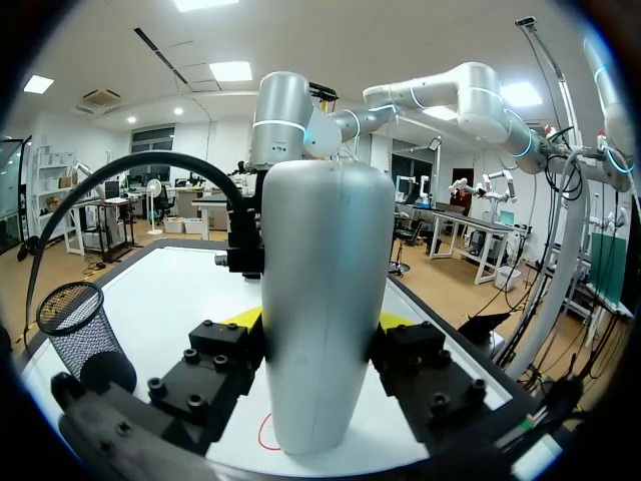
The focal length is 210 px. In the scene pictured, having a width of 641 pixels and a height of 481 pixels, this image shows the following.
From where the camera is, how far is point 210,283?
34.6cm

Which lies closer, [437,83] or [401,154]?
[437,83]

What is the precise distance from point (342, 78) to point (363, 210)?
3.481 metres

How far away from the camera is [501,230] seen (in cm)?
196.6

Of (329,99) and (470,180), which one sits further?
(470,180)

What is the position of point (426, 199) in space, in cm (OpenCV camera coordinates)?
(229.5, -74.2, 414.1)

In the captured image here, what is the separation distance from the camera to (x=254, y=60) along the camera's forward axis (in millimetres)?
2040

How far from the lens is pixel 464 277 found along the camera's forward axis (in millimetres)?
2384

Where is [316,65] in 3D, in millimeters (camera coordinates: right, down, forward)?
(-45, -2329, 2242)

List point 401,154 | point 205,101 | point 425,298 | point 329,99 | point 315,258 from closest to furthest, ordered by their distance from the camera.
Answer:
point 315,258
point 329,99
point 425,298
point 205,101
point 401,154

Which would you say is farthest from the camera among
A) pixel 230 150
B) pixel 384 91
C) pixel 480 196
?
pixel 230 150

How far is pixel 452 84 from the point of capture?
34.3cm

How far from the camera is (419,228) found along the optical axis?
2.420 m

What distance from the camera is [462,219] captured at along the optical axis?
254.1cm

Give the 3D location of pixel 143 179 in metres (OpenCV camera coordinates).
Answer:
(-4.654, -1.431, 3.993)

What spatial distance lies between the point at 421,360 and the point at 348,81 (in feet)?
11.748

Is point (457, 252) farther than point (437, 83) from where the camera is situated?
Yes

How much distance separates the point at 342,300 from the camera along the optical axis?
0.237 feet

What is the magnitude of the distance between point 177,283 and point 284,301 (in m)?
0.356

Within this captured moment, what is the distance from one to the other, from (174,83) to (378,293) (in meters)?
4.031

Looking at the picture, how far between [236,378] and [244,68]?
340.2cm

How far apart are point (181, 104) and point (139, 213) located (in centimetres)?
288.1

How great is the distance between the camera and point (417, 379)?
0.053 m
